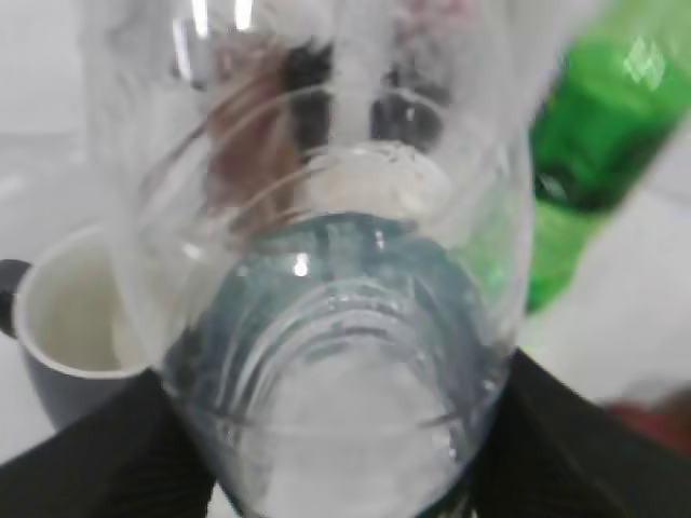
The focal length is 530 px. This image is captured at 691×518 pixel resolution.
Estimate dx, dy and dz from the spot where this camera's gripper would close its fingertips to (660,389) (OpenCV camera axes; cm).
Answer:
(18.3, 6.2, 19.0)

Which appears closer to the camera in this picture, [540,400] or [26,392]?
[540,400]

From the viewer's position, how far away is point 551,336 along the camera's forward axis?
1.105ft

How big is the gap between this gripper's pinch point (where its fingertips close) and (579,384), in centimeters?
24.4

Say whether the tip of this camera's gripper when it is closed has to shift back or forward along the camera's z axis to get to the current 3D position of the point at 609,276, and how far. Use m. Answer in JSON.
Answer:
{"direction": "forward", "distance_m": 0.250}

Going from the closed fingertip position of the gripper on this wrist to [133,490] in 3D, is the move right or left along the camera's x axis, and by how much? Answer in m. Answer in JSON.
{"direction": "left", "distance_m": 0.023}

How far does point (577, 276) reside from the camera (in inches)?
14.64

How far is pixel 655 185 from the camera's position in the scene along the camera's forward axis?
1.435 ft

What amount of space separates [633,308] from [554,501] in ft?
1.096

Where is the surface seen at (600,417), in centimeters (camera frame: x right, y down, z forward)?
(3.6, 2.5, 7.6)

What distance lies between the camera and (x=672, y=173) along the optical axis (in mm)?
431

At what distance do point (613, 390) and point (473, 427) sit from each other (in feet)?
0.854

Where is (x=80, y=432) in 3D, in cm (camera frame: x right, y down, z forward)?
(-3.7, 2.7, 7.4)

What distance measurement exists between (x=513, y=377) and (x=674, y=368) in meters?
0.291

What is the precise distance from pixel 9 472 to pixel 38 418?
290mm

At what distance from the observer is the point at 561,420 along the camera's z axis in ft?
0.248

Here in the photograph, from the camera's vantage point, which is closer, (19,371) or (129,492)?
(129,492)

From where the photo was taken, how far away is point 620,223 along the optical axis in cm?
40.8

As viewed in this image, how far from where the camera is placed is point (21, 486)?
6.1 cm

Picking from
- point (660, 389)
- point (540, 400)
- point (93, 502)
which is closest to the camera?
point (93, 502)

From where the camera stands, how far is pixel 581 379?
317mm

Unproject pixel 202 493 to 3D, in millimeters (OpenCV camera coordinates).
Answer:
(-25, 43, 90)

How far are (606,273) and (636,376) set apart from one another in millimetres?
81

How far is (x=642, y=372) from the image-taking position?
1.047ft

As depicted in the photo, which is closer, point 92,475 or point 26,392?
point 92,475

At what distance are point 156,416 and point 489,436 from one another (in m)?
0.052

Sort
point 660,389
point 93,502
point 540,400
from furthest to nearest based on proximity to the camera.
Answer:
1. point 660,389
2. point 540,400
3. point 93,502
